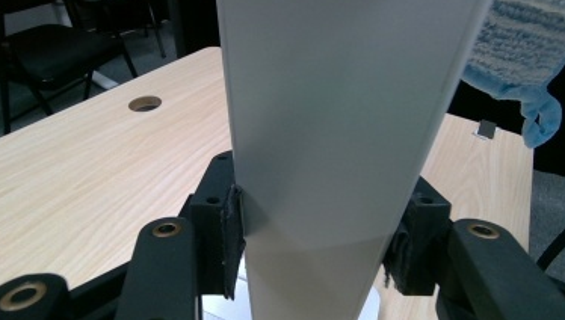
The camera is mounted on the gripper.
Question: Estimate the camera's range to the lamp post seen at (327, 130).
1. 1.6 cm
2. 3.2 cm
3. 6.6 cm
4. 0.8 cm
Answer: 3. 6.6 cm

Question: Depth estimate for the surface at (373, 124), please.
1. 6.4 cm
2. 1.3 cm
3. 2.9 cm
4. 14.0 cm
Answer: 1. 6.4 cm

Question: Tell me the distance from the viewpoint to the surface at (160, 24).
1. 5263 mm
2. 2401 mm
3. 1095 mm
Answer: 2. 2401 mm

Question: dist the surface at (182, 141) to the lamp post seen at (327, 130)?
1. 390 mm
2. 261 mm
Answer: 1. 390 mm

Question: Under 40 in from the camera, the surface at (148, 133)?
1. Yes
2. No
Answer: 1. Yes

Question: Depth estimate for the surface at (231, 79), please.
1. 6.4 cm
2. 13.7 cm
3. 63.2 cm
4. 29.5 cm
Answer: 1. 6.4 cm

